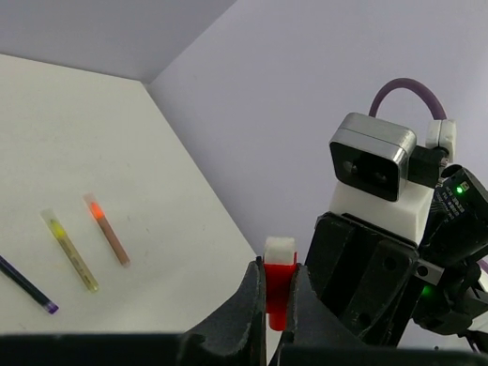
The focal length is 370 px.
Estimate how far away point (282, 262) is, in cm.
13.5
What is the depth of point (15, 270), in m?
0.395
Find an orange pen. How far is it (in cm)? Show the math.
Location: (106, 228)
Edges: (87, 194), (127, 266)
Size in pixels = √((127 − 87)² + (266 − 194)²) = 82 px
Actual size ≈ 12.2 cm
Distance from the camera = focal length × actual size / size in pixels = 370 × 12.2 / 82 = 55.0 cm
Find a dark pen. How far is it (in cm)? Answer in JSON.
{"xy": [26, 284], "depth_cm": 39.6}
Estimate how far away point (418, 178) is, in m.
0.202
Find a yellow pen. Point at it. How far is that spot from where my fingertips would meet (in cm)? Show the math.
Where the fingertips would meet: at (284, 271), depth ≈ 14.9 cm
Yellow pen: at (70, 249), depth ≈ 46.1 cm
Forward = object depth − fingertip depth = 46.1 − 14.9 = 31.2 cm
Right of the fingertips ≈ -28.3 cm
Down from the fingertips ≈ 1.0 cm
Straight-line distance = √(forward² + right² + down²) = √(31.2² + (-28.3)² + 1.0²) = 42.1 cm
